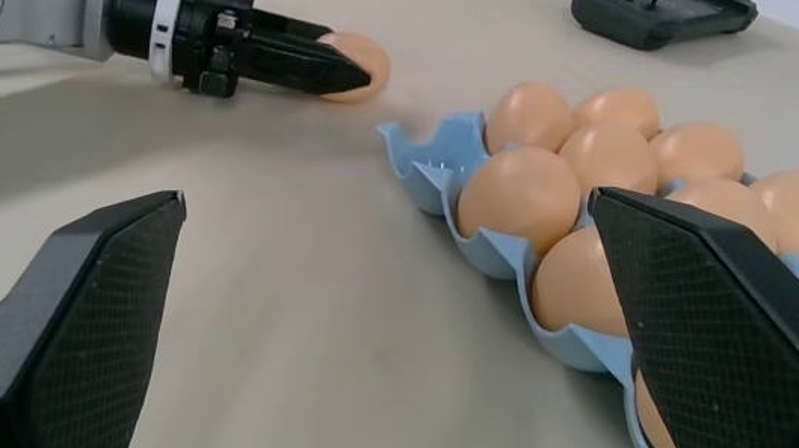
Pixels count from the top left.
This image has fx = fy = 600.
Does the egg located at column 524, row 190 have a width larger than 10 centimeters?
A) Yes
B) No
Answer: B
